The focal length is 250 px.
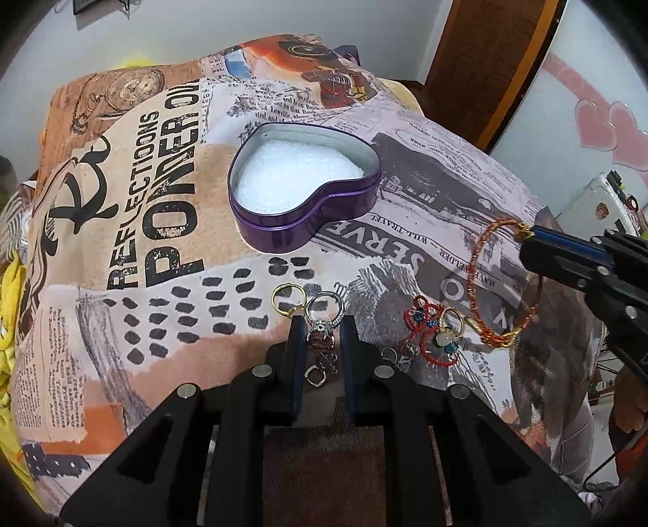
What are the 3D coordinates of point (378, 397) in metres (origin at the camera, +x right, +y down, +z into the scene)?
(0.017, 0.043, 0.069)

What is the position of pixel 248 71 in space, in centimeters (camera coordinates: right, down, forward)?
(-15.9, -39.6, 38.9)

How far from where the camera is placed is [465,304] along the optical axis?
13.2cm

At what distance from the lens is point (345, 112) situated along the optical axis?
247mm

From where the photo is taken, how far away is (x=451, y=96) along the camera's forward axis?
56.12 inches

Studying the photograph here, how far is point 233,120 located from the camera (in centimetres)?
19.0

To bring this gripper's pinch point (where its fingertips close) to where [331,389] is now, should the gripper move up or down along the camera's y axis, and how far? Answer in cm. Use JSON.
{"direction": "down", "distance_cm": 2.6}

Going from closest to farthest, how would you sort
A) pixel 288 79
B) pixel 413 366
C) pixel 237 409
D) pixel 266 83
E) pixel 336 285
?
pixel 237 409 < pixel 413 366 < pixel 336 285 < pixel 266 83 < pixel 288 79

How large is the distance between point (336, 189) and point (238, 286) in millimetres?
79

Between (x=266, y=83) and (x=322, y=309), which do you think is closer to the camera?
(x=322, y=309)

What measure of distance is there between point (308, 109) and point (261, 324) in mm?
247

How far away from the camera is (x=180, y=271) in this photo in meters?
0.132

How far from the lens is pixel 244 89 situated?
0.757 feet

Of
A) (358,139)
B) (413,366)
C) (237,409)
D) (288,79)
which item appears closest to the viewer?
(237,409)

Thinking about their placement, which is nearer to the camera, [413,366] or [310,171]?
[413,366]

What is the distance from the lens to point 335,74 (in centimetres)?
36.0

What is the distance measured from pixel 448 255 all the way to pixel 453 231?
24 millimetres

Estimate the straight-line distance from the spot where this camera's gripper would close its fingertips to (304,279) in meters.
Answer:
0.028

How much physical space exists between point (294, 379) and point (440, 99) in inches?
86.45

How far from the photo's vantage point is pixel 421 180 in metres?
0.189

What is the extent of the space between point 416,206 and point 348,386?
0.141 m

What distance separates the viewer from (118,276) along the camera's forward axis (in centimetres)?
11.7

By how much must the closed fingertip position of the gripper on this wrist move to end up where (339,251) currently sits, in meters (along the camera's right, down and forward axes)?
(0.009, -0.041, 0.017)

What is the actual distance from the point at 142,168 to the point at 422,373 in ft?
0.857

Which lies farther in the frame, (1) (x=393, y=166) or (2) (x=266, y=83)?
(2) (x=266, y=83)

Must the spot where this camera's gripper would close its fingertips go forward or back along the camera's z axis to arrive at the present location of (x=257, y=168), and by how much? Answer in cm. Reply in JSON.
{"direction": "forward", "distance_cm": 2.7}

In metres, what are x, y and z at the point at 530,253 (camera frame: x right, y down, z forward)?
(0.102, -0.004, 0.092)
